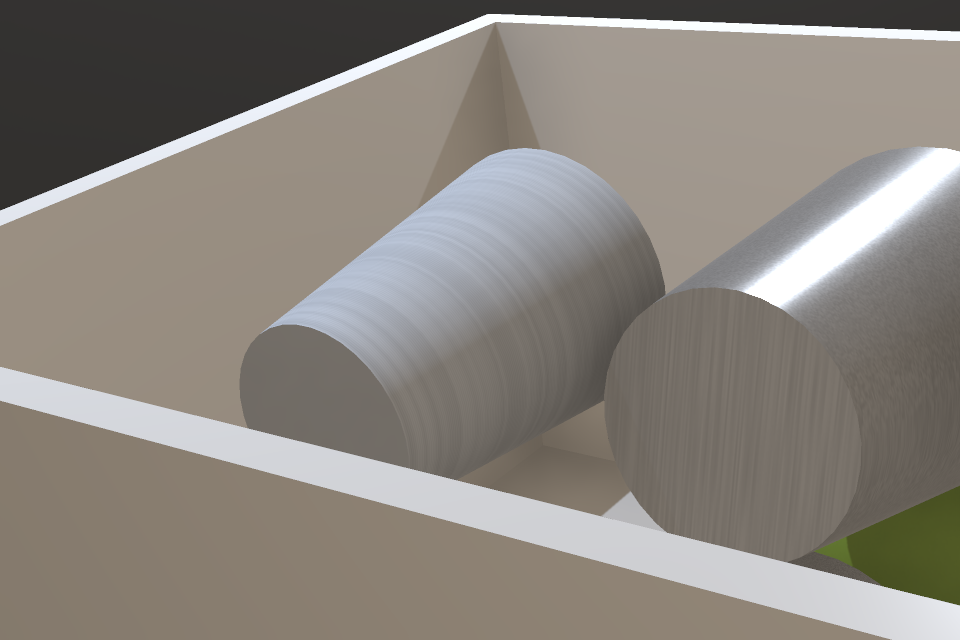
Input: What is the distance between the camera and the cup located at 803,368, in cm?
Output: It's 32.3 cm away.
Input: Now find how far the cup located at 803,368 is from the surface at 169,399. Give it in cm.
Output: About 21.3 cm apart.
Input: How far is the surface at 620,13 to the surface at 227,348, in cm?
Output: Around 51.8 cm.
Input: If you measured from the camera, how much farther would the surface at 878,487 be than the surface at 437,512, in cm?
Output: Approximately 8.1 cm.
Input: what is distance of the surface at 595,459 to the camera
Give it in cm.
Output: Estimated at 61.7 cm.
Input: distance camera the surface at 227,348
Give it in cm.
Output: Its depth is about 48.6 cm.
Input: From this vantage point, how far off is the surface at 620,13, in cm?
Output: It's roughly 94.2 cm from the lens.
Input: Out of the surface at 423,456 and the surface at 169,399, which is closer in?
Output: The surface at 423,456, by the look of it.
